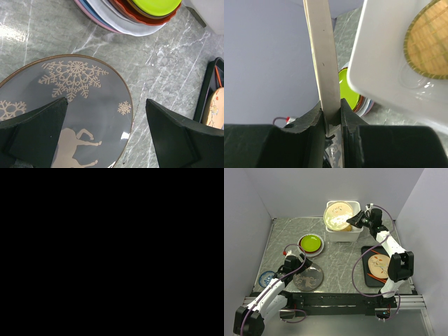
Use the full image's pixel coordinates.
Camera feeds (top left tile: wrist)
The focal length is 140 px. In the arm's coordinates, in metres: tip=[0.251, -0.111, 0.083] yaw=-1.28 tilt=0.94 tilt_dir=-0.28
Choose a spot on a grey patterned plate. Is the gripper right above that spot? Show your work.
Grey patterned plate: pixel (77, 105)
Going straight down, the gripper lands at: (81, 92)
Gap right in the picture ≈ -0.007 m
Gap up in the picture ≈ -0.020 m
Picture right, in the arm's axes = (cos(yaw), sin(yaw)) = (cos(-1.28), sin(-1.28)) = (0.287, -0.958)
Picture up, in the arm's axes = (-sin(yaw), cos(yaw)) = (0.958, 0.287)
Move = gap right × picture right + gap up × picture up = -0.007 × (0.287, -0.958) + (-0.020) × (0.958, 0.287) = (-0.021, 0.001) m
Target = tip + move = (0.251, -0.111) + (-0.021, 0.001) = (0.230, -0.110) m
Length of the move = √((-0.021)² + 0.001²) = 0.021 m
Lined up (within 0.02 m)? 0.021 ≥ 0.02, so no
